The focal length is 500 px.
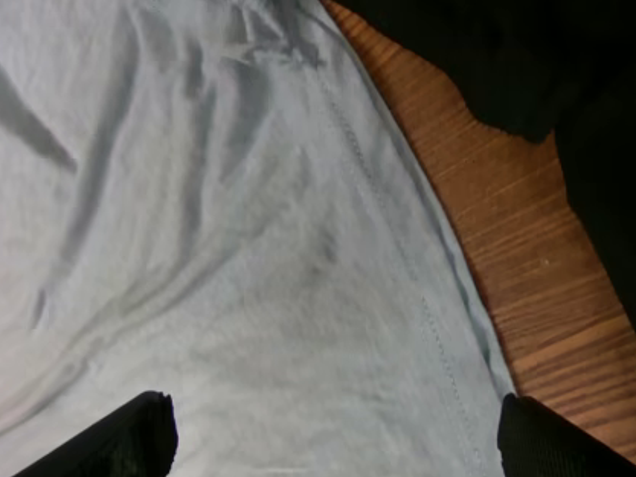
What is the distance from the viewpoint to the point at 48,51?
0.286m

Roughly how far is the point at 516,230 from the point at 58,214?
0.861 ft

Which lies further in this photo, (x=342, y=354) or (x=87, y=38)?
(x=87, y=38)

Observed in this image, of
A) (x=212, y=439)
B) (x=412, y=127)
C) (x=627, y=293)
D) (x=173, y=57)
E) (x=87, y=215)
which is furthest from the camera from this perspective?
(x=87, y=215)

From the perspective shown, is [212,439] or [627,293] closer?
[627,293]

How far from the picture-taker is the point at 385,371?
0.206m

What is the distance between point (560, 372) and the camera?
17.1 cm

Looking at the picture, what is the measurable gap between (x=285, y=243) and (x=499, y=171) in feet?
0.315

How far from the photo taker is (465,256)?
0.596 ft

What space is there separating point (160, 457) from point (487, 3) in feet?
0.451

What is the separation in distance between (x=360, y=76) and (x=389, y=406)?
13.5cm

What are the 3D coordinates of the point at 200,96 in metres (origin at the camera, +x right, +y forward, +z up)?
(-0.055, 0.234, 0.067)

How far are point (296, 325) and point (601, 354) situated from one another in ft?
0.402

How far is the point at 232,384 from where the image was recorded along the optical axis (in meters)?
0.251

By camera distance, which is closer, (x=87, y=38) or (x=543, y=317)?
(x=543, y=317)

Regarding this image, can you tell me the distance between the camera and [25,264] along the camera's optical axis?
33.0 cm

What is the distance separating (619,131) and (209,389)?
8.57 inches

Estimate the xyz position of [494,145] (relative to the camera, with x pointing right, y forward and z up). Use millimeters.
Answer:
(62, 171, 33)

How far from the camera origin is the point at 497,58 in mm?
139

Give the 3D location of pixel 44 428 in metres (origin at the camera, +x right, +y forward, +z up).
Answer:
(-0.188, 0.348, -0.132)

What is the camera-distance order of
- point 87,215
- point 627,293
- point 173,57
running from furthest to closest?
point 87,215, point 173,57, point 627,293

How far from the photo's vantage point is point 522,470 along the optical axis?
0.274ft

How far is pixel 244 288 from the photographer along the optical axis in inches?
9.37
